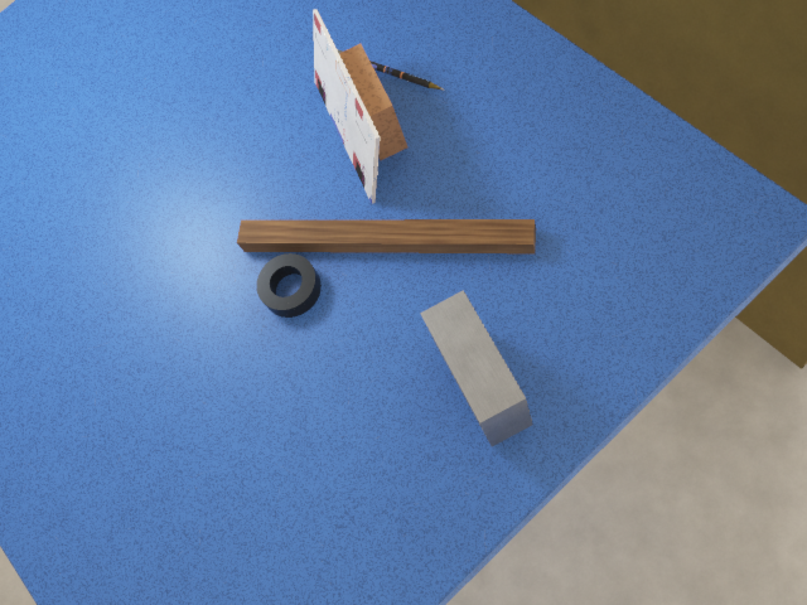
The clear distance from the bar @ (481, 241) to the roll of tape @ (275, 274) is 1cm.
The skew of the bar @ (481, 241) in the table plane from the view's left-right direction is 6°.
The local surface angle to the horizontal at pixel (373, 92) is 0°.
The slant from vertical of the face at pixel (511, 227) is 90°.
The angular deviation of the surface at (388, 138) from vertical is 0°.
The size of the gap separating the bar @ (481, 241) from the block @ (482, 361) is 7cm.
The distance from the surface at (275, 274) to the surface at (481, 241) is 20cm.
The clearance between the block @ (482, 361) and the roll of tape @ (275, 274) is 13cm.
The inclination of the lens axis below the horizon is 65°.
